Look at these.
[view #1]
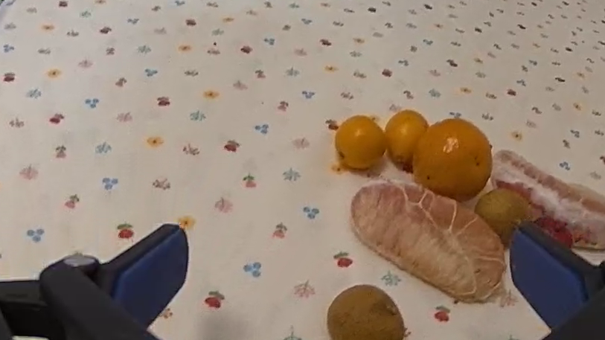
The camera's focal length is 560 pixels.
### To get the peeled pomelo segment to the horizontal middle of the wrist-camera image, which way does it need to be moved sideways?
Left.

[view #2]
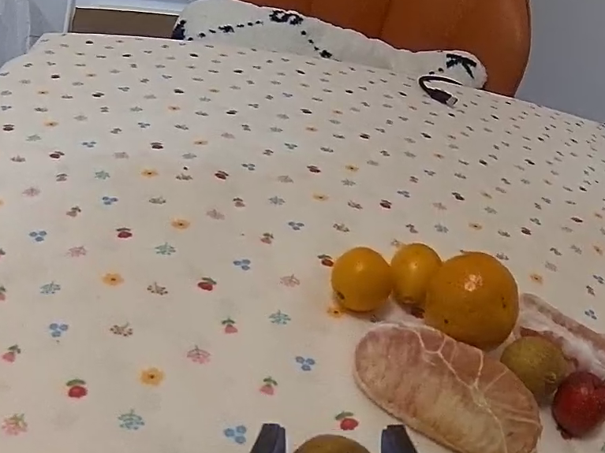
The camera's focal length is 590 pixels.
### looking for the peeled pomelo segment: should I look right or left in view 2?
Right.

